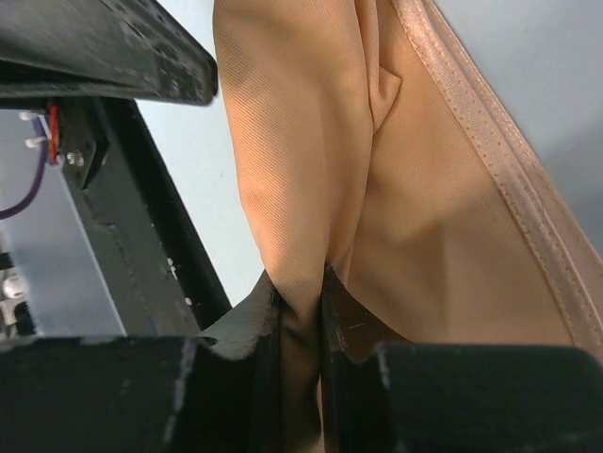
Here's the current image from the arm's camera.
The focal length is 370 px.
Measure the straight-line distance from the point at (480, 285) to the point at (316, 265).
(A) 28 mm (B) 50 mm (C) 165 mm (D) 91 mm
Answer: B
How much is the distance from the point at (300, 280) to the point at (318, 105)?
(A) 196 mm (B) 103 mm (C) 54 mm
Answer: C
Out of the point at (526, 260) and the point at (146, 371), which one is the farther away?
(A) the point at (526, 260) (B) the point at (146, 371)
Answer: A
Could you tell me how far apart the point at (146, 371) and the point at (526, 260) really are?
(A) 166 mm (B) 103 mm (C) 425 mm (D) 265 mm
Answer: B
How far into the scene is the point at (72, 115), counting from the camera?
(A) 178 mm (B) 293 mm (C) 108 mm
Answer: B
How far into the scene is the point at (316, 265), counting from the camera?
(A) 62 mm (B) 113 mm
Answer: B
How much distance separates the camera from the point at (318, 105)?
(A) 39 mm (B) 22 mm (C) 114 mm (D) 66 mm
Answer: C
